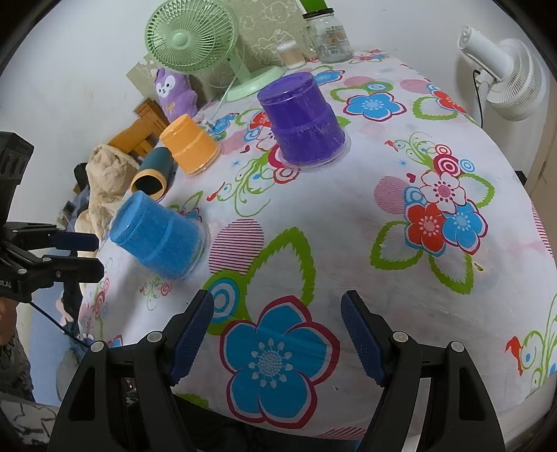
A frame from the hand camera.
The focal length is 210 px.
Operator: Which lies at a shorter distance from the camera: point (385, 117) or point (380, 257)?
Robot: Point (380, 257)
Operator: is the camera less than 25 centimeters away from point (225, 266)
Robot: Yes
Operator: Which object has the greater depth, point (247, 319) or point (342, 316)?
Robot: Point (247, 319)
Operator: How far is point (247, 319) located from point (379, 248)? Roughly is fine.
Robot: About 10 centimeters
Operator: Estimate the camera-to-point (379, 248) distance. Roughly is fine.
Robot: About 13 centimeters
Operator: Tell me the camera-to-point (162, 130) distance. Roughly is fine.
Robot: About 63 centimeters
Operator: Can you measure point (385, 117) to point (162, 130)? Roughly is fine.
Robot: About 74 centimeters
